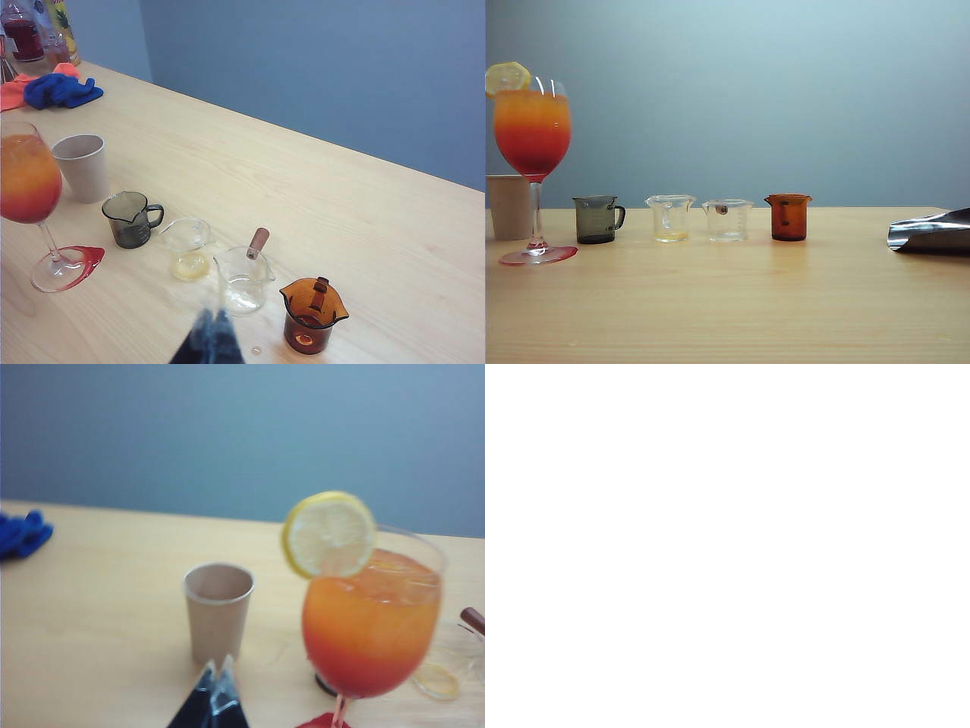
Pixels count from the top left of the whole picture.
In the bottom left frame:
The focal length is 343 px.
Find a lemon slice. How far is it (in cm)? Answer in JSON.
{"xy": [330, 534], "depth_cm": 19.0}
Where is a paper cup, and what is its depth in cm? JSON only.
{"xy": [218, 609], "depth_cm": 32.5}
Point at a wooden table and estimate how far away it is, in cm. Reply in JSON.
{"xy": [99, 614], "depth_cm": 43.8}
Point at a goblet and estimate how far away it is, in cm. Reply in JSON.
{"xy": [371, 621], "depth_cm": 17.8}
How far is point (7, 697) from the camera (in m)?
0.32
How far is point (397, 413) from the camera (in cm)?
64.3
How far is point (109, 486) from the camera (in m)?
0.73
